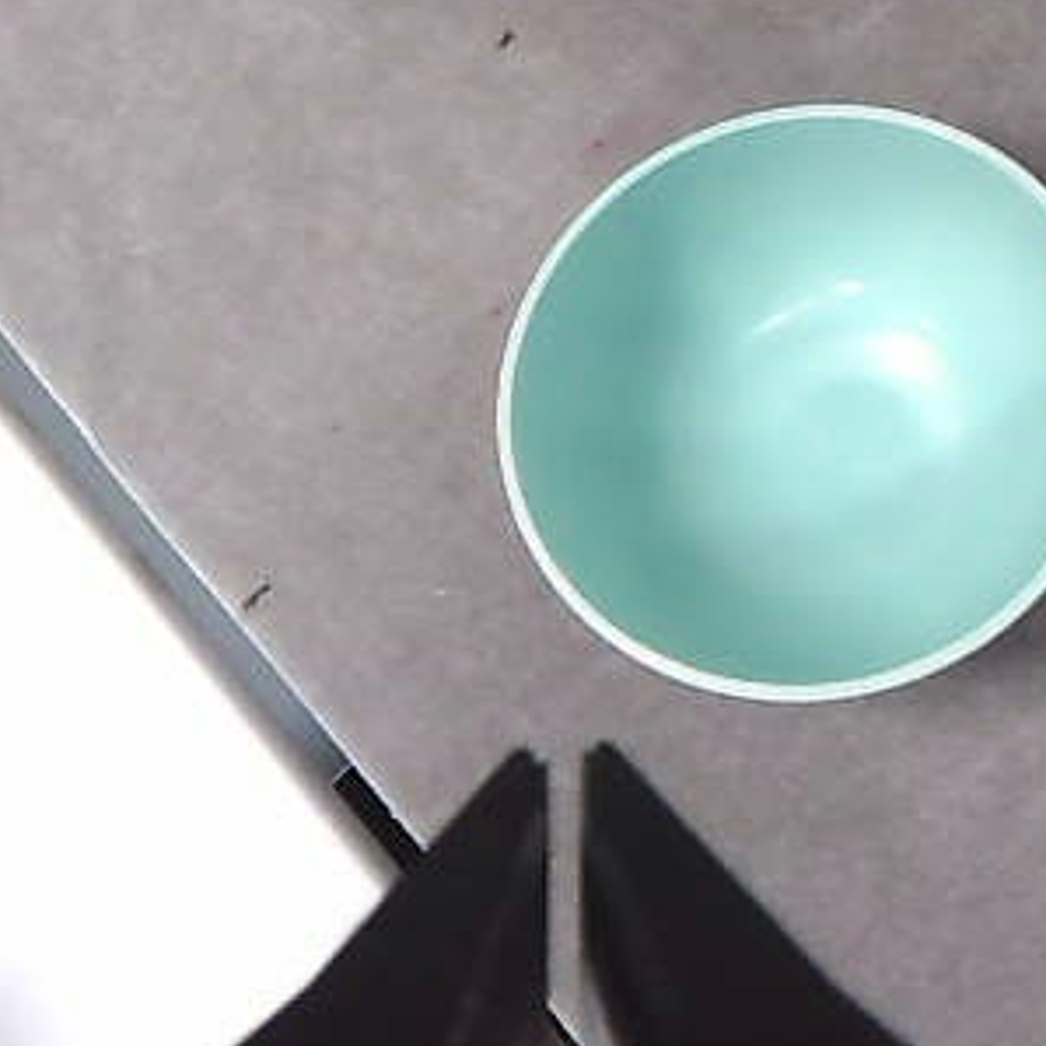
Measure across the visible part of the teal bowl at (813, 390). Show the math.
Real span ≈ 12.1 cm
Opposite edges: (811, 106), (811, 697)
Span in the image = 697 - 106 = 591 px
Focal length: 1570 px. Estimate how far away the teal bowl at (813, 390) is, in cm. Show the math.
Distance = focal length * real span / span in the image = 1570 * 12.1 / 591 = 32.1 cm
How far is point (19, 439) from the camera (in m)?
0.424
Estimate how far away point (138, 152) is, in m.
0.441
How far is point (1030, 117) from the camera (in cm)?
36.2
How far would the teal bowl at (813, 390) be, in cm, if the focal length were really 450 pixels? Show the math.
Distance = focal length * real span / span in the image = 450 * 12.1 / 591 = 9.2 cm
